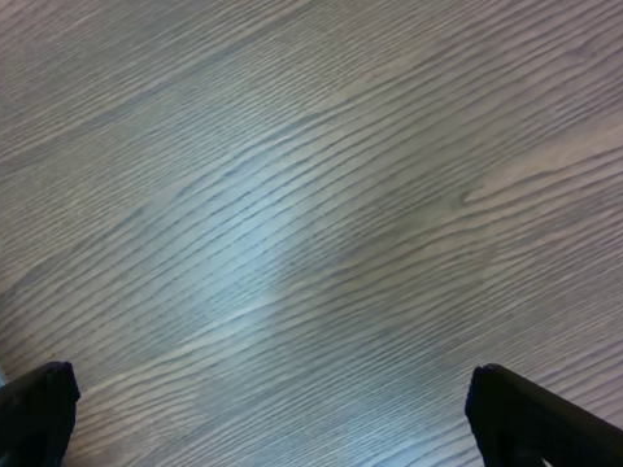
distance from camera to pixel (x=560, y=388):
37.0 cm
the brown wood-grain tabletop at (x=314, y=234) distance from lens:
36.0 cm
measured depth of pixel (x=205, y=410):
36.1 cm
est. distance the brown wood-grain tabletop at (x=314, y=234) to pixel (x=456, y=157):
13.4 cm
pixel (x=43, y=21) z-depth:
34.8 cm
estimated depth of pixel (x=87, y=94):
35.1 cm
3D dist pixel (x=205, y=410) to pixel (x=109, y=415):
8.7 cm
